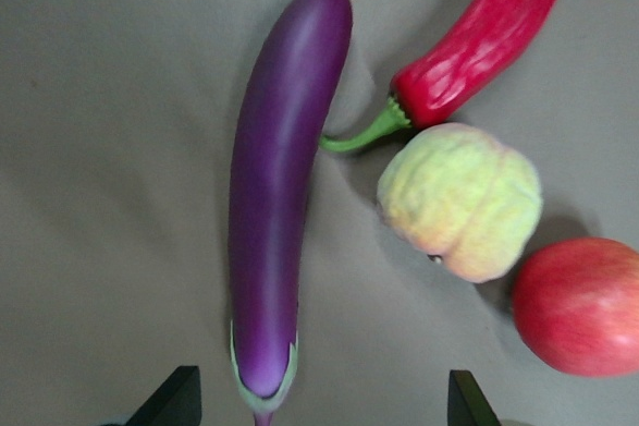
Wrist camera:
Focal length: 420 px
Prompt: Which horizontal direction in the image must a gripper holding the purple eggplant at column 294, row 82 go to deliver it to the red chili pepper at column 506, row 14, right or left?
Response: Right.

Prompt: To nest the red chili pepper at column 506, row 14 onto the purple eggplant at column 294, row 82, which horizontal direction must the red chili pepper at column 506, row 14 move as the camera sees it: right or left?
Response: Left.

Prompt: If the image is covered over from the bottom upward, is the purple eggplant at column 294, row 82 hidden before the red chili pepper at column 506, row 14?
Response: Yes.

